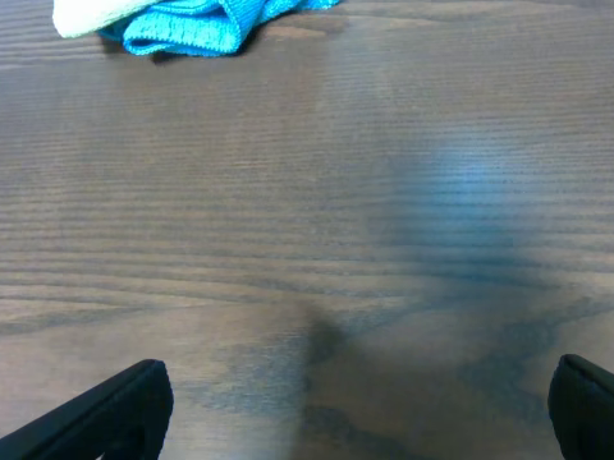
the cloth at [197, 27] forward offset from the fingertips along the gripper's axis = 0.213 meters
the cloth at [197, 27] L-R distance from jaws = left by 0.096 meters
the cloth at [197, 27] up/down from approach axis (gripper frame) = up by 0.073 meters
